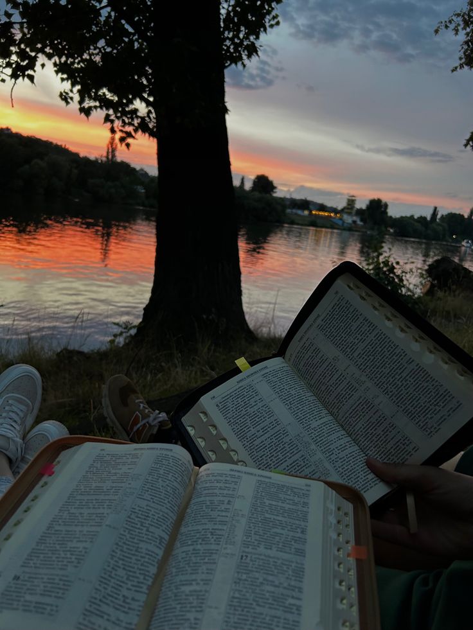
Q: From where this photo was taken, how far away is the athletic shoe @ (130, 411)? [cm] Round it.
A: About 128 cm
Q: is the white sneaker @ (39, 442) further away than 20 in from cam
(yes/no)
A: Yes
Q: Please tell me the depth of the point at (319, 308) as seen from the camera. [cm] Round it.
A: About 103 cm
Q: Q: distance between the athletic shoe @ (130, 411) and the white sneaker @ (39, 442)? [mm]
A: About 177 mm
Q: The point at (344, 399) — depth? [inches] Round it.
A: About 39 in
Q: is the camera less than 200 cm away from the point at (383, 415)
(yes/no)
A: Yes
